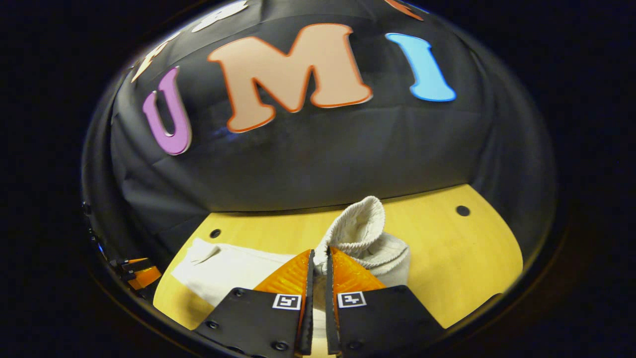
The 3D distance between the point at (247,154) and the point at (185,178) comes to twenty-eight centimetres.
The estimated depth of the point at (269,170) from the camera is thirty-seven centimetres.
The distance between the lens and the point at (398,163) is thirty-four centimetres.
